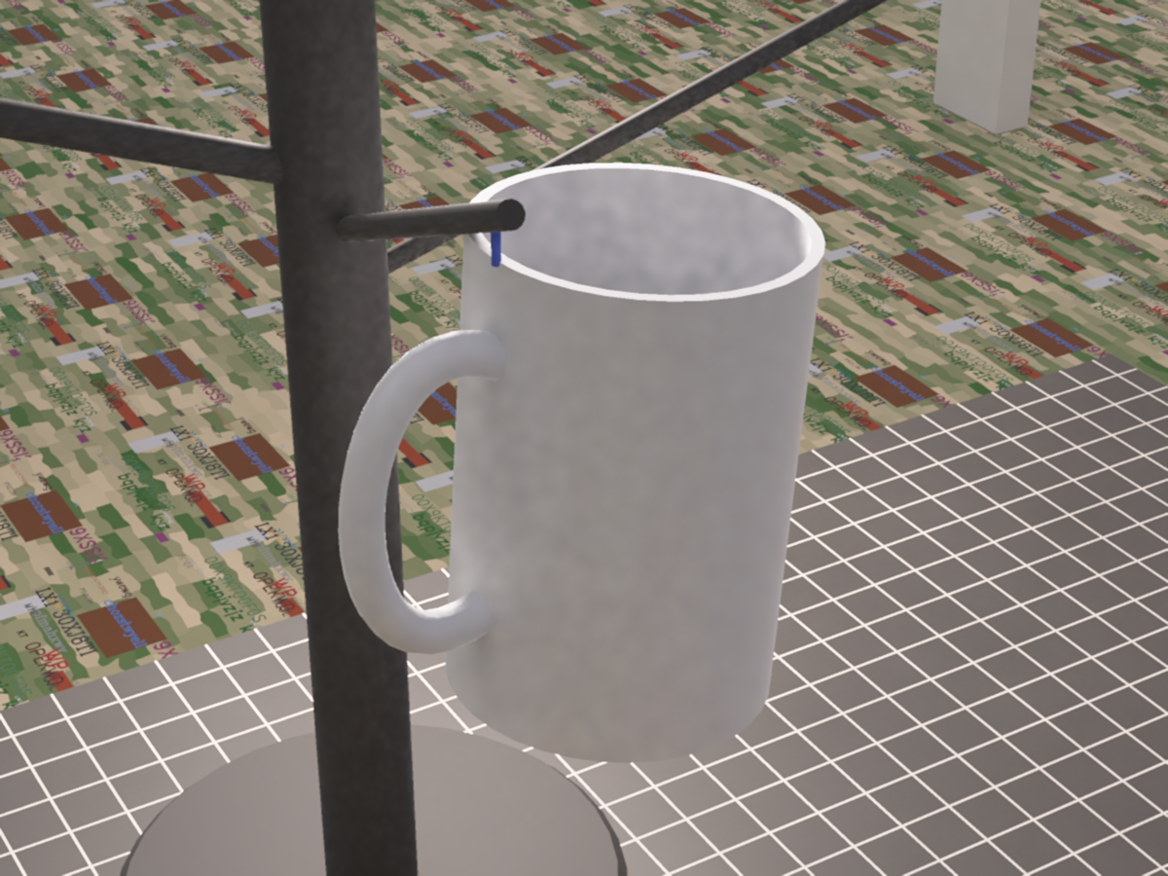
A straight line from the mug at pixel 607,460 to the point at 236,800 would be 289 mm long.
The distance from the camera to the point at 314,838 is 692 mm.
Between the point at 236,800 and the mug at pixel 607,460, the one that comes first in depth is the mug at pixel 607,460.
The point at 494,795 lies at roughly 710 mm from the camera.
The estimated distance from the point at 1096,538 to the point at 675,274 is 390 mm.
